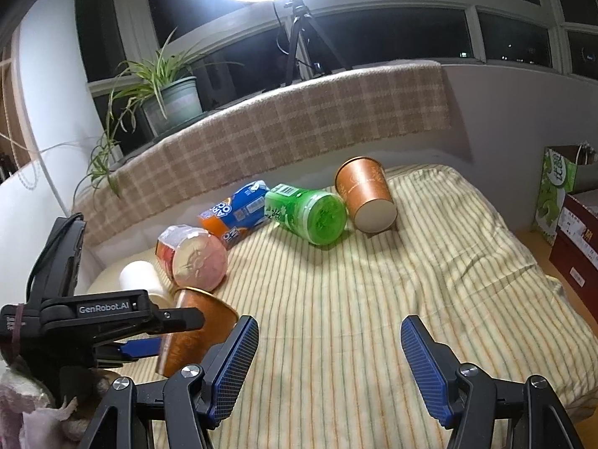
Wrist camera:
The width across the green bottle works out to 56 millimetres.
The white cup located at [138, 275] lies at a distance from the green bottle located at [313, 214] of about 240 millimetres.
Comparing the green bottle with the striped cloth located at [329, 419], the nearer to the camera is the striped cloth.
